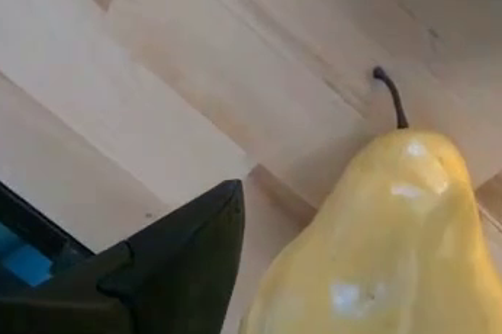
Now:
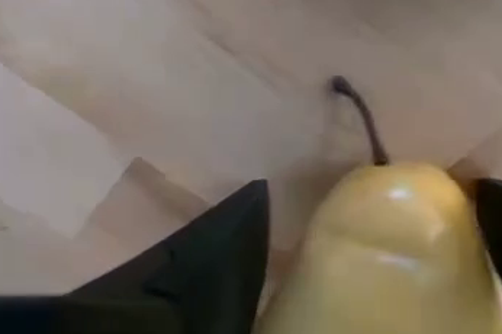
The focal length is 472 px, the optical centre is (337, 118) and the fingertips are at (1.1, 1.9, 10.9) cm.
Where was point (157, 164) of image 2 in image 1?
[271, 169]
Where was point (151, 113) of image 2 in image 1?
[274, 131]
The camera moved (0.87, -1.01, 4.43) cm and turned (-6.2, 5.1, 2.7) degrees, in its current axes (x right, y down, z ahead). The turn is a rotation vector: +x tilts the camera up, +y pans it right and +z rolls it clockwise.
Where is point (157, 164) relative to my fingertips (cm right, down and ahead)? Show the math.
Match in image 1: (271, 169)
Lens distortion: small
Without the rotation = (271, 169) rotated by (6.2, -5.1, -2.7) degrees = (229, 122)
Disparity in x = 229 − 157 = 72 px
Pixels from centre = 229 − 337 = -108 px
Depth = (focal length × move right − pixels from centre × move ahead) / disparity = (472 × 0.87 − (-108) × 4.43) / 72 = (410.64 − (-478.44)) / 72 = 889.08 / 72 = 12.3 cm
Right of the camera = (x − centre x) × depth / focal length = (157 − 337) × 12.3 / 472 = -4.7 cm
Down from the camera = (y − centre y) × depth / focal length = (164 − 118) × 12.3 / 472 = 1.2 cm
Offset = (right, down, depth) − fingertips = (-4.7, 1.2, 12.3) − (1.1, 1.9, 10.9) = (-5.8, -0.7, 1.4) cm
If I closed now, would that point be between the fingertips? no
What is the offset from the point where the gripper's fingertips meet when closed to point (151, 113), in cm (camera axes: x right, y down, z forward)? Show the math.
Match in image 1: (274, 131)
Lens distortion: small
Without the rotation = (274, 131) rotated by (6.2, -5.1, -2.7) degrees = (230, 84)
Disparity in x = 230 − 151 = 79 px
Pixels from centre = 230 − 337 = -107 px
Depth = (focal length × move right − pixels from centre × move ahead) / disparity = (472 × 0.87 − (-107) × 4.43) / 79 = (410.64 − (-474.01)) / 79 = 884.65 / 79 = 11.2 cm
Right of the camera = (x − centre x) × depth / focal length = (151 − 337) × 11.2 / 472 = -4.4 cm
Down from the camera = (y − centre y) × depth / focal length = (113 − 118) × 11.2 / 472 = -0.1 cm
Offset = (right, down, depth) − fingertips = (-4.4, -0.1, 11.2) − (1.1, 1.9, 10.9) = (-5.5, -2.0, 0.3) cm
If I closed now, would that point be between the fingertips? no
